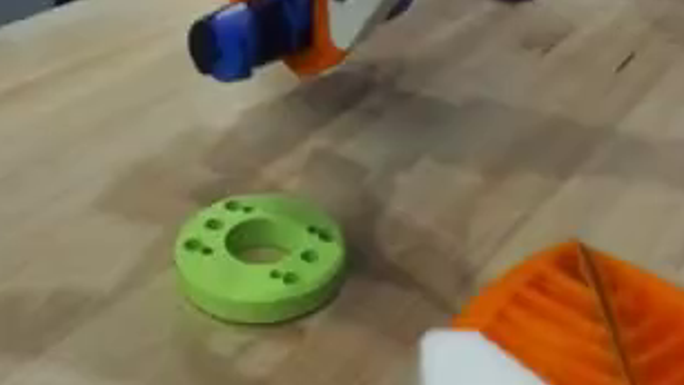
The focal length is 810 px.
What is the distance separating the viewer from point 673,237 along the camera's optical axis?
472 millimetres

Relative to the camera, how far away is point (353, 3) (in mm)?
457

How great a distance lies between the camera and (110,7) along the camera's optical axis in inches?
27.99

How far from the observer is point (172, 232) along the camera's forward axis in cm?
46.1

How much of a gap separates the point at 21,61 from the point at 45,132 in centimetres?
11.0

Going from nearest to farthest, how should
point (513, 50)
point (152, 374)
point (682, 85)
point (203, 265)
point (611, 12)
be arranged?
1. point (152, 374)
2. point (203, 265)
3. point (682, 85)
4. point (513, 50)
5. point (611, 12)

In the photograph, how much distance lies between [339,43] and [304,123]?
0.104 meters

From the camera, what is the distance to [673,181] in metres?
0.521

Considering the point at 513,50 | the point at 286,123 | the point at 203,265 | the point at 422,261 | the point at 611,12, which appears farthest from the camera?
the point at 611,12

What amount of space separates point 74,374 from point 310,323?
11.2 cm

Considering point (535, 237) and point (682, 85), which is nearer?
point (535, 237)

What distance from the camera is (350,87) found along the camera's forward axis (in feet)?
1.996

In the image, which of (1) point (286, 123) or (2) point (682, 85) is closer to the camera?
(1) point (286, 123)

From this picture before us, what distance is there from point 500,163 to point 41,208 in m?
0.284

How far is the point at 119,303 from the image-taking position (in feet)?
1.350

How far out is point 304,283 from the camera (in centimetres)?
39.9

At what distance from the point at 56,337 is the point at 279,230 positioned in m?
0.124

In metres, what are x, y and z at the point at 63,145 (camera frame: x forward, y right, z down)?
(0.531, -0.177, -0.029)

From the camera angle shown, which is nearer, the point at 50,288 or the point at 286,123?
the point at 50,288

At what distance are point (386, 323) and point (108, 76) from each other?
1.049 ft

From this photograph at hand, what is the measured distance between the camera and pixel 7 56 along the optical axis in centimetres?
63.0

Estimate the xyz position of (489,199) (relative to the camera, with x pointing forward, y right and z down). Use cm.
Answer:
(49.8, 9.1, 0.4)

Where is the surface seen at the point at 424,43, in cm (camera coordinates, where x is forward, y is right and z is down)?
(67.9, 6.9, -12.3)
